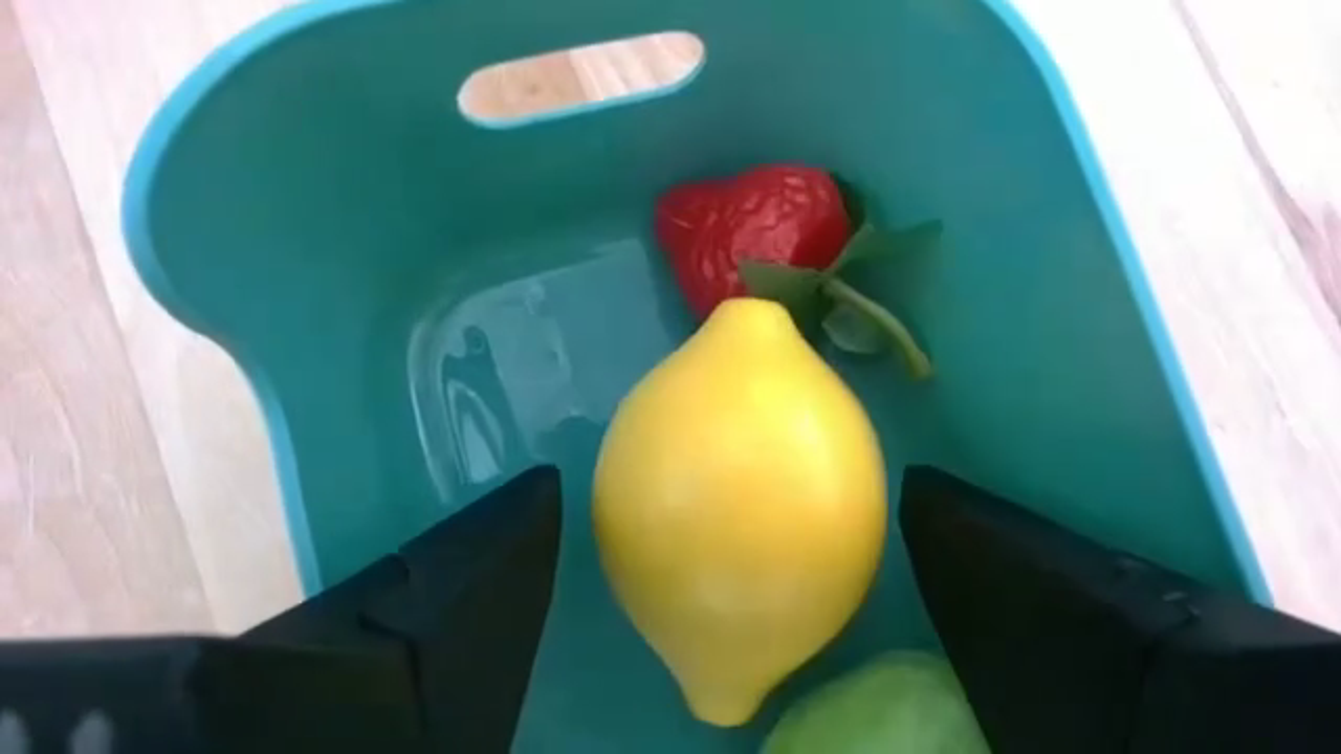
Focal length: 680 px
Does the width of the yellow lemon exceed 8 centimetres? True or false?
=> false
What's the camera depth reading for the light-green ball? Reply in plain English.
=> 9.1 centimetres.
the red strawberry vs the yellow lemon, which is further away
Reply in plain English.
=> The red strawberry lies farther out.
